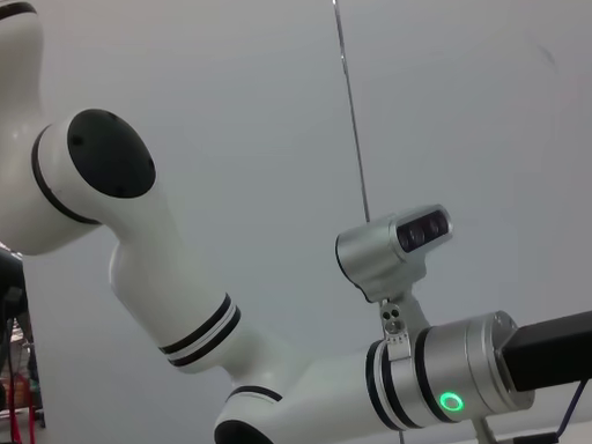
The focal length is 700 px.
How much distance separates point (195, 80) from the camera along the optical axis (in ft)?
2.65

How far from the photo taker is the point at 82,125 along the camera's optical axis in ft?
1.42

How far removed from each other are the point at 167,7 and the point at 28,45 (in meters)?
0.41

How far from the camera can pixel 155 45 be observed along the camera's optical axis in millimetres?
809

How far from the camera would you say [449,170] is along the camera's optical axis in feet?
2.67

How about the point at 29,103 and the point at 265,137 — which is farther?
the point at 265,137

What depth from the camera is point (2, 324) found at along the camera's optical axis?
4.897 ft

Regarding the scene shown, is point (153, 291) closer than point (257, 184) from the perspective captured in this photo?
Yes

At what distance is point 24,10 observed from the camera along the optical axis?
42.9 centimetres

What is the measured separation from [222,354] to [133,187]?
13.5 centimetres

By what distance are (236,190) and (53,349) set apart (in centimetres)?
27.1

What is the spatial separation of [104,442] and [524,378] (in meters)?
0.53

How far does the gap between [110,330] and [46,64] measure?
1.015ft

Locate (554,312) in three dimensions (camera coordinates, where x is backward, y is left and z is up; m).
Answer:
(-0.813, -0.300, -0.105)

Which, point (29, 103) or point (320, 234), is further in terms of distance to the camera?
point (320, 234)

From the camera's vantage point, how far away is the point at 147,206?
454 mm

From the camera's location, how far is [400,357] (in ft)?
1.50

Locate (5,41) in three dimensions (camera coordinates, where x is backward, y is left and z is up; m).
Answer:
(-0.416, 0.170, 0.106)

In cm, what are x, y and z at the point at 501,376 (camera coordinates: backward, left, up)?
(-42.5, -12.5, -9.4)

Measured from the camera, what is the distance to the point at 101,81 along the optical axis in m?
0.81

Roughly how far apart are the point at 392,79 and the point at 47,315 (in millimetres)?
475
